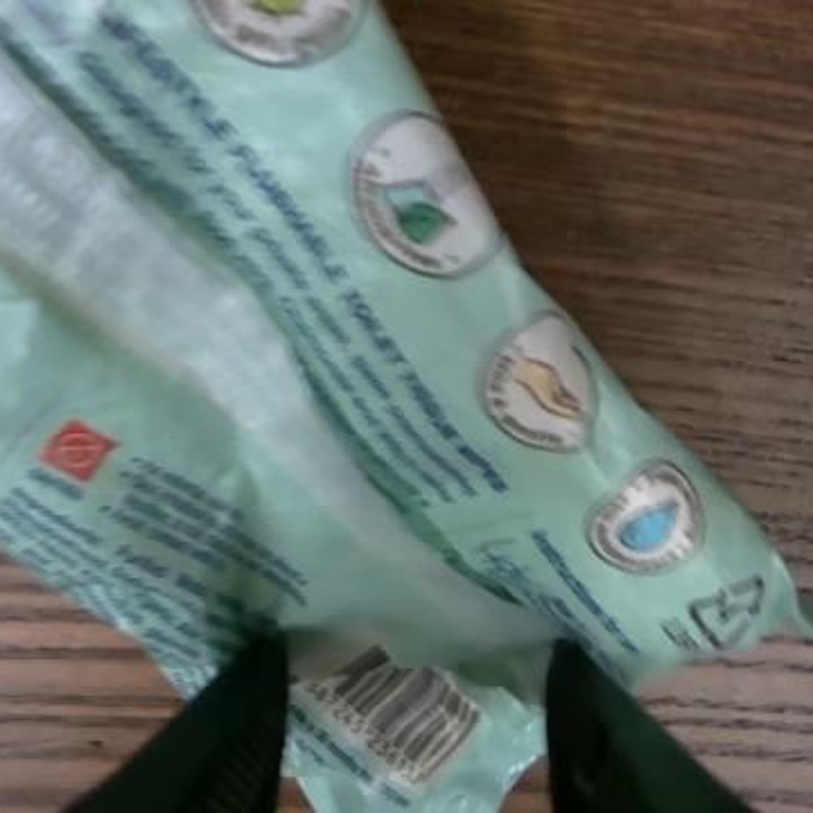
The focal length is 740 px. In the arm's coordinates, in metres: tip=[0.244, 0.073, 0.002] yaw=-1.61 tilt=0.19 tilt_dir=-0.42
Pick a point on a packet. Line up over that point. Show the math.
Packet: at (114, 278)
Where the gripper would land: (414, 673)
Gap right in the image ≈ -0.031 m
Gap up in the image ≈ 0.051 m
Image right, in the arm's axes = (cos(yaw), sin(yaw)) = (cos(-1.61), sin(-1.61)) = (-0.039, -0.999)
Image up, in the arm's axes = (-sin(yaw), cos(yaw)) = (0.999, -0.039)
Move = gap right × image right + gap up × image up = -0.031 × (-0.039, -0.999) + 0.051 × (0.999, -0.039) = (0.052, 0.029) m
Target = tip + move = (0.244, 0.073) + (0.052, 0.029) = (0.296, 0.102) m
Length of the move = √(0.052² + 0.029²) = 0.060 m
Lined up already (within 0.02 m)? 0.060 ≥ 0.02, so no
